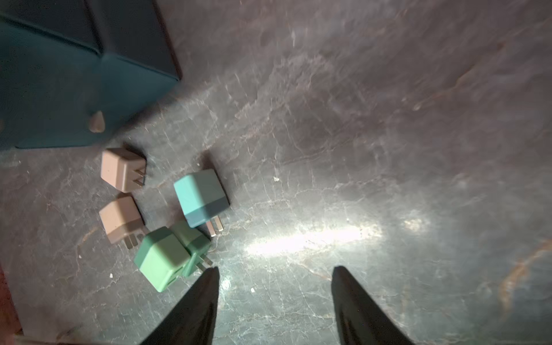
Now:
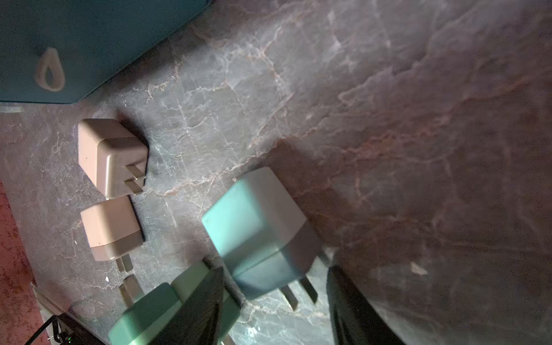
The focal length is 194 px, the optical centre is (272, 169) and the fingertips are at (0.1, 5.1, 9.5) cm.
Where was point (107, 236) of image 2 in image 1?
[121, 220]
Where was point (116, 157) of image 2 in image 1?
[129, 165]
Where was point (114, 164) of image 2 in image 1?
[128, 169]
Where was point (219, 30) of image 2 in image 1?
[182, 94]
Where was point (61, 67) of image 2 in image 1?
[103, 120]
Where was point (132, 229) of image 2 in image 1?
[136, 217]
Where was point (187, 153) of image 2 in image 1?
[171, 157]
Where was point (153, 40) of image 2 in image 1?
[149, 101]
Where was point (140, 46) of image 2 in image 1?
[142, 105]
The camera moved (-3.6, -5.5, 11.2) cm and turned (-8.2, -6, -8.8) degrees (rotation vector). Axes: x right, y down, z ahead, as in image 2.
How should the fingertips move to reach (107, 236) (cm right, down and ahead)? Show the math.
Same point in image 1: (121, 220)
Lens distortion: small
Without the rotation = (121, 220) rotated by (8.2, 6, 8.8) degrees = (150, 169)
Shift in y = 169 - 236 = -67 px
Pixels from centre = 169 - 169 = 0 px
Depth = (focal length * move down - pixels from centre * move ahead) / shift = (194 * (-5.5) - 0 * 11.2) / (-67) = (-1067 - 0) / (-67) = -1067 / (-67) = 15.9 cm
Right of the camera: about -13.6 cm
Down from the camera: about 5.2 cm
From the fingertips = (right, down, depth) - fingertips = (-13.6, 5.2, 15.9) - (0.1, 5.1, 9.5) = (-13.7, 0.1, 6.4) cm
Between the fingers? no
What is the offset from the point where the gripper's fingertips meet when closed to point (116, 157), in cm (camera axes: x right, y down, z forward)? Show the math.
Same point in image 1: (129, 165)
Lens distortion: small
Without the rotation = (129, 165) rotated by (8.2, 6, 8.8) degrees = (160, 119)
Shift in x = 160 - 116 = 44 px
Pixels from centre = 160 - 272 = -112 px
Depth = (focal length * move right - pixels from centre * move ahead) / shift = (194 * (-3.6) - (-112) * 11.2) / 44 = (-698.4 - (-1254.4)) / 44 = 556 / 44 = 12.6 cm
Right of the camera = (x - centre x) * depth / focal length = (116 - 272) * 12.6 / 194 = -10.1 cm
Down from the camera = (y - centre y) * depth / focal length = (157 - 169) * 12.6 / 194 = -0.8 cm
From the fingertips = (right, down, depth) - fingertips = (-10.1, -0.8, 12.6) - (0.1, 5.1, 9.5) = (-10.2, -5.9, 3.1) cm
Between the fingers? no
